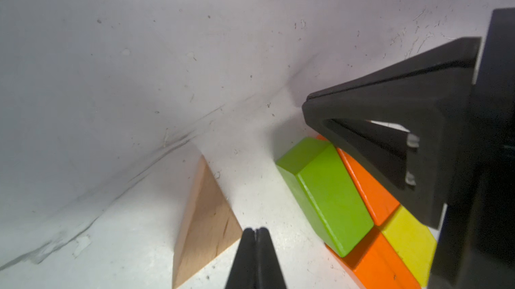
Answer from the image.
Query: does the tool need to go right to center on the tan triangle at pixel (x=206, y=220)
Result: No.
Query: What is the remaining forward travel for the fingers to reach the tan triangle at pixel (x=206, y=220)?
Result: 1.5 cm.
